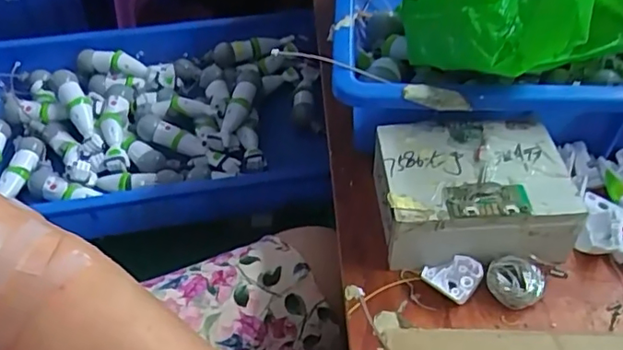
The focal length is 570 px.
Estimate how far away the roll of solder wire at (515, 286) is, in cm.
36.3
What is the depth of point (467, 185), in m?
0.370
